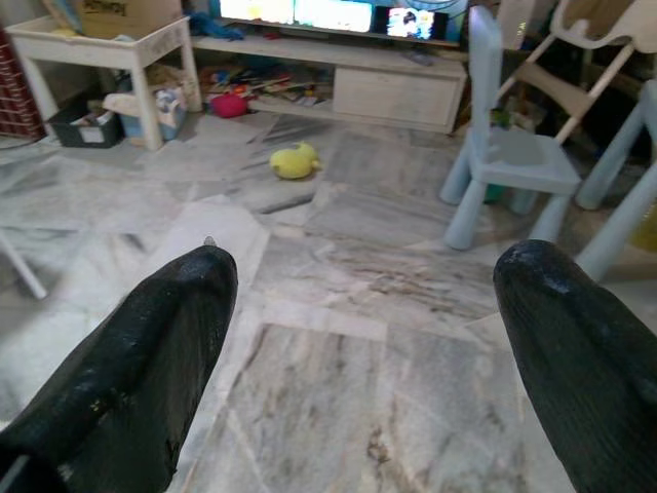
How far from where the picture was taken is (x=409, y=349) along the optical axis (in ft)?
3.270

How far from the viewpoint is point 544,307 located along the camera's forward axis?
80 mm

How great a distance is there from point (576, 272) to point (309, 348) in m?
0.935

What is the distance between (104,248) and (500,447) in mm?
1125

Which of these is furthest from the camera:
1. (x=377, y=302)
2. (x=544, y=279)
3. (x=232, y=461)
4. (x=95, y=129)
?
(x=95, y=129)

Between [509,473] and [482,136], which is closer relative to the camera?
[509,473]

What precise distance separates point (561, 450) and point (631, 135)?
158.7cm

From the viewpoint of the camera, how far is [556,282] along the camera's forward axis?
0.263 feet

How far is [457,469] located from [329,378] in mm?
307

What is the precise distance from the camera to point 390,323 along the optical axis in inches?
41.54

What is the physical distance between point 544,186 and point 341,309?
0.647 metres

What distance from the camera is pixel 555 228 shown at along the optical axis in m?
1.202

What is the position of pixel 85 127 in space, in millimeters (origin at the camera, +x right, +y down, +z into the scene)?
(-908, -430, 1570)

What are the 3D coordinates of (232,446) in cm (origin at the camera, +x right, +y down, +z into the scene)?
(-18.4, 39.3, 80.8)

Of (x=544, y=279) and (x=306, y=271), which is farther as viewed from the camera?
(x=306, y=271)

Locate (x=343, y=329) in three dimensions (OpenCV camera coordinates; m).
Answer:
(0.038, 0.213, 1.031)

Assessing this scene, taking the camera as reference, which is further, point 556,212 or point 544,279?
point 556,212

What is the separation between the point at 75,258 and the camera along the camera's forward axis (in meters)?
1.165

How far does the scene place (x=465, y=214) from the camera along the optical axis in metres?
1.218

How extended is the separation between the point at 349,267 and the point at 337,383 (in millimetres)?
367

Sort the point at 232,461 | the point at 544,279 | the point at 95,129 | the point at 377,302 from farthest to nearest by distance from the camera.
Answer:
the point at 95,129, the point at 377,302, the point at 232,461, the point at 544,279

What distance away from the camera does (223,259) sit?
0.097 metres

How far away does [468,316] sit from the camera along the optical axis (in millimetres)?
1088
